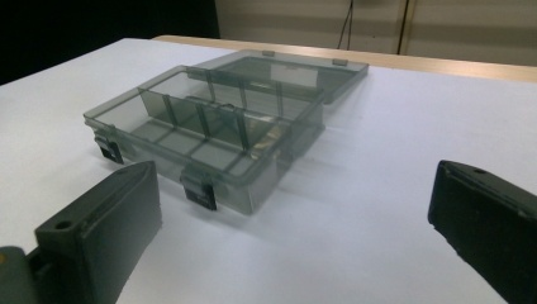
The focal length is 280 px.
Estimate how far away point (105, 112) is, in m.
0.28
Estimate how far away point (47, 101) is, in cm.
40.5
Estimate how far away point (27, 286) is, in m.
0.04
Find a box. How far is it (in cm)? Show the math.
Pixel: (209, 119)
Edges: (84, 114), (315, 139)
Apparent size = √((315 - 84)² + (139 - 114)²) = 232 px
Physical size ≈ 22.4 cm
Distance = focal length · physical size / apparent size = 280 · 22.4 / 232 = 27.0 cm
